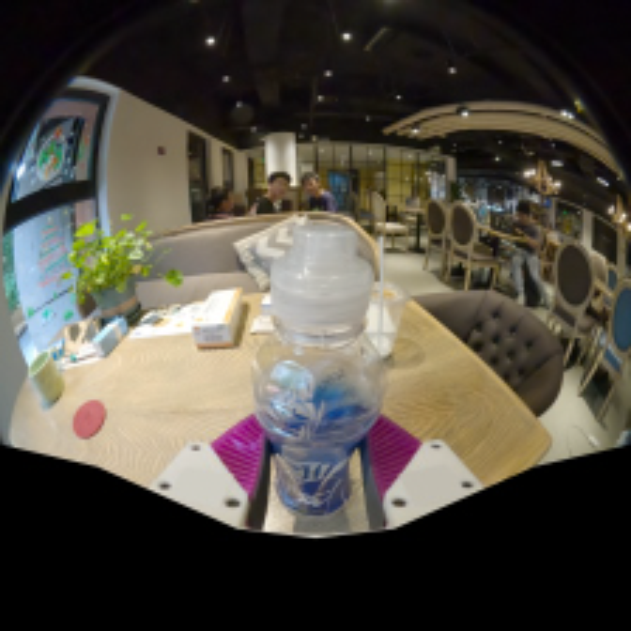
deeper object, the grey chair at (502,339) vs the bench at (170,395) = grey chair
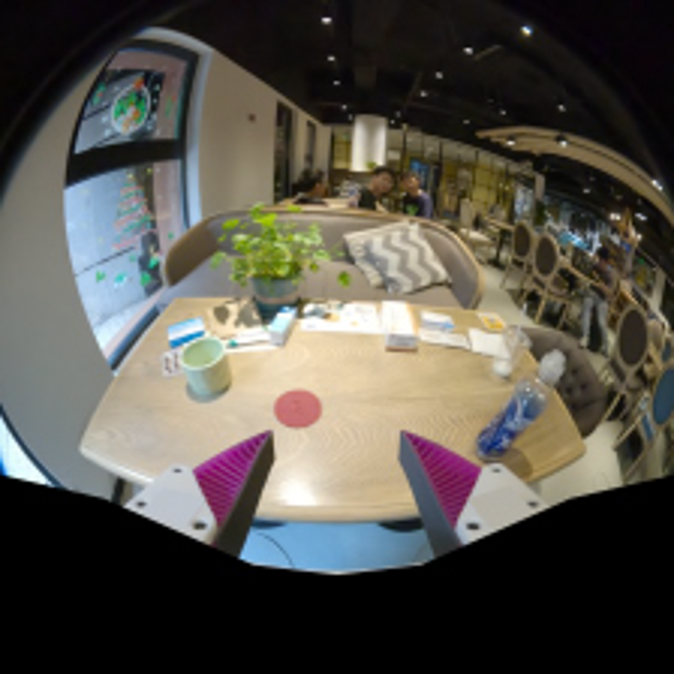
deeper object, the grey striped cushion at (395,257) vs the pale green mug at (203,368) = grey striped cushion
